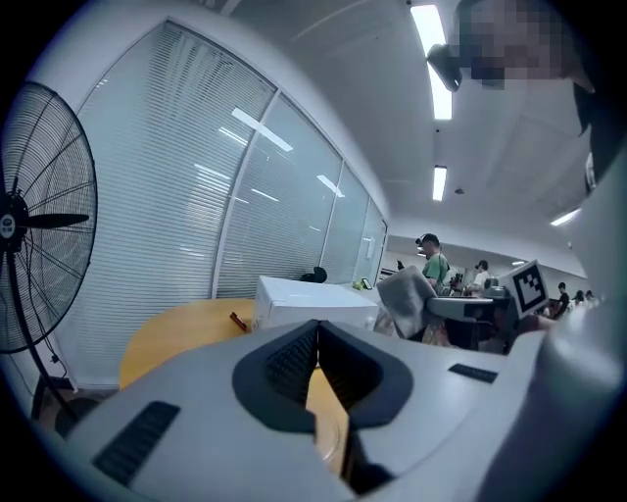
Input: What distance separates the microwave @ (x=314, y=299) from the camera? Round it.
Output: 47 cm
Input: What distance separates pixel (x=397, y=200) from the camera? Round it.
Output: 363 cm
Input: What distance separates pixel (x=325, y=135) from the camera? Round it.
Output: 131 cm
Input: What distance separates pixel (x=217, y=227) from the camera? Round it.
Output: 79 cm
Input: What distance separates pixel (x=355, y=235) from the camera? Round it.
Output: 223 cm
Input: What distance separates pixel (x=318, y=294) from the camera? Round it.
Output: 54 cm
